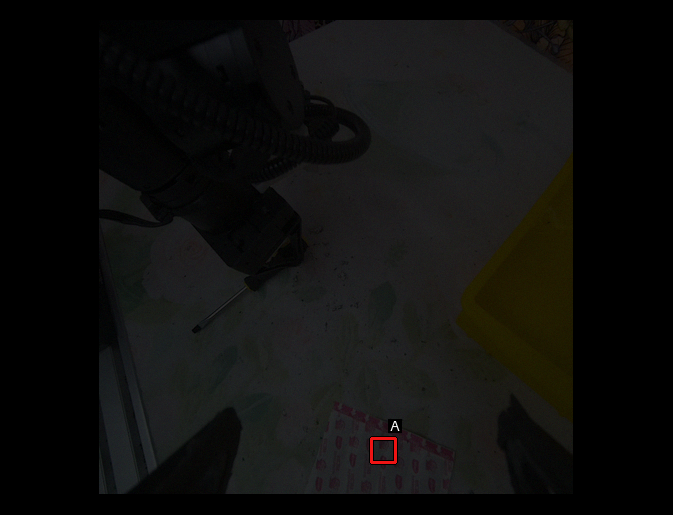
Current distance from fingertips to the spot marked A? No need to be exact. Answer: 0.18 m.
